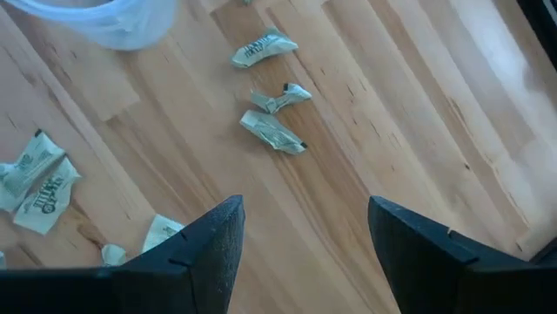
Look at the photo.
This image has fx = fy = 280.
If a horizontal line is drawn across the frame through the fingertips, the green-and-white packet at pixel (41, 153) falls above it.
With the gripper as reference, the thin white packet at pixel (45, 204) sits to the left.
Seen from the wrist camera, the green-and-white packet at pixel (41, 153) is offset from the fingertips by 20.1 cm left.
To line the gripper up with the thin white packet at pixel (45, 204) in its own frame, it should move 19.8 cm left and 5.5 cm down.
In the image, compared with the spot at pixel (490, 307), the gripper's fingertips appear higher.
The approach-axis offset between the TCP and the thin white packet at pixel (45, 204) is 9.5 cm.
